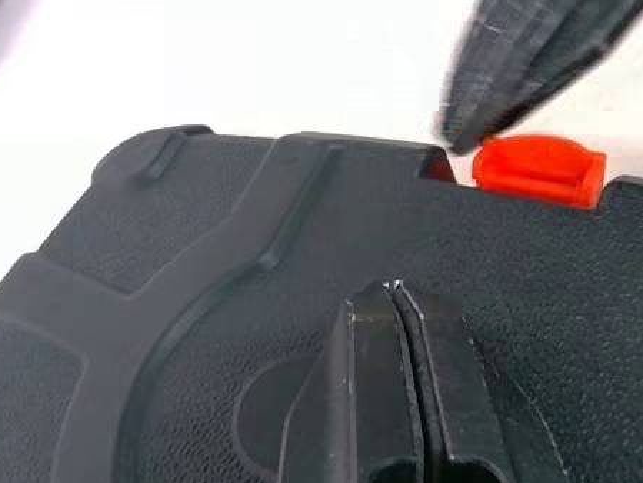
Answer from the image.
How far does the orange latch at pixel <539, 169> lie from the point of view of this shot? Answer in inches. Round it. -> 5 inches.
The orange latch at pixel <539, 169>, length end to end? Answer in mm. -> 26 millimetres.
